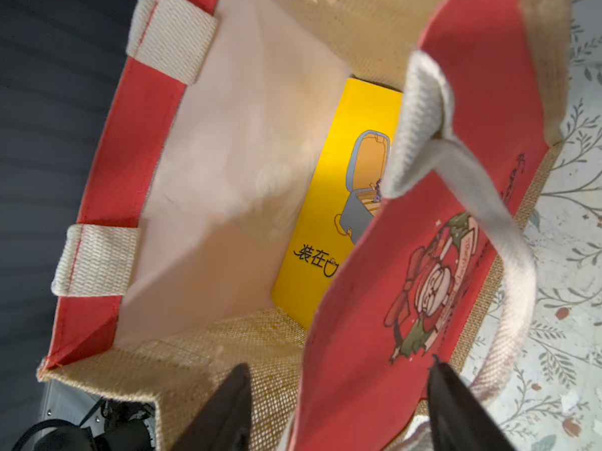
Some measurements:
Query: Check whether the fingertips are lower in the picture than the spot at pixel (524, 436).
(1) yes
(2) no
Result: 2
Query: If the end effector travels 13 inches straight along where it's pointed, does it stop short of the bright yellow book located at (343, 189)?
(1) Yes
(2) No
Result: 2
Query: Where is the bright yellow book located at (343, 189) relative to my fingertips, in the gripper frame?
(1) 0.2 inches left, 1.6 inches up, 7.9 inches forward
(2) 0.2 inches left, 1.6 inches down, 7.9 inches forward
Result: 2
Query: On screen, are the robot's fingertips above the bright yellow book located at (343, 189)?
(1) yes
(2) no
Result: 2
